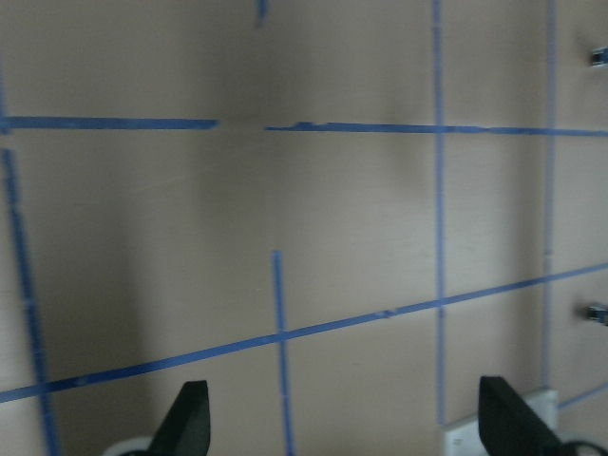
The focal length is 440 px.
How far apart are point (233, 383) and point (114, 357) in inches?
4.85

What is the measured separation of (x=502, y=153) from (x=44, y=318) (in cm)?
52.1

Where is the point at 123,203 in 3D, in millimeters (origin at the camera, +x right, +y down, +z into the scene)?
(-175, -22, 416)

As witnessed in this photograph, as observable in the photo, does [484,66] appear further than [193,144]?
Yes

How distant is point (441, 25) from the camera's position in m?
0.490

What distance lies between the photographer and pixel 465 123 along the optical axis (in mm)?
510

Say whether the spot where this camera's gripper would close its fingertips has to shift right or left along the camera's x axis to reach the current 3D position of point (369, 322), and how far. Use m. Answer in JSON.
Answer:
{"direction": "right", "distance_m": 0.058}

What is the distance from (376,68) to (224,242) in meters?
0.248

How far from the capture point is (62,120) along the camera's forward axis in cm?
39.2

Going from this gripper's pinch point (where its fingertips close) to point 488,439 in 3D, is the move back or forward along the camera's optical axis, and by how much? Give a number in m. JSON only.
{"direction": "back", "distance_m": 0.023}

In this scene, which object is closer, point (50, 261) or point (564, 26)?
point (50, 261)

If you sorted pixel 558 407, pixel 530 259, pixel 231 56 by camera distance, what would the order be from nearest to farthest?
pixel 231 56
pixel 530 259
pixel 558 407

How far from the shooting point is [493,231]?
536mm

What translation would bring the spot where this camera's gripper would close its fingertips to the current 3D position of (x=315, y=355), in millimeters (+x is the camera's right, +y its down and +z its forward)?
(-3, 86, 335)

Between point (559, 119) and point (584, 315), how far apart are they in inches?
10.39

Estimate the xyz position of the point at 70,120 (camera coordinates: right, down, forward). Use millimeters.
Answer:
(-213, -96, 393)

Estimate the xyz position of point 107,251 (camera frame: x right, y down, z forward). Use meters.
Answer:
(-0.190, 0.023, 0.417)

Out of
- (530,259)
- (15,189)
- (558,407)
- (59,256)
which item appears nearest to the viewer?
(15,189)

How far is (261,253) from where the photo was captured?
0.468 meters

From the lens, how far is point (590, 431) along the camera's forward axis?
0.615 metres

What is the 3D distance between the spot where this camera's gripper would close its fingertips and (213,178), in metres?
0.320

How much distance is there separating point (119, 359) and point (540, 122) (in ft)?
1.790

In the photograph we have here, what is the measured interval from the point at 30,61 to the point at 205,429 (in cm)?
39.4

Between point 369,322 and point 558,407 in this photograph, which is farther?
point 558,407

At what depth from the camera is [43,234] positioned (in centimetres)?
39.7

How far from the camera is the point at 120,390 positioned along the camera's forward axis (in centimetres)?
43.4

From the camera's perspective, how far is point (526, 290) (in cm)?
55.8
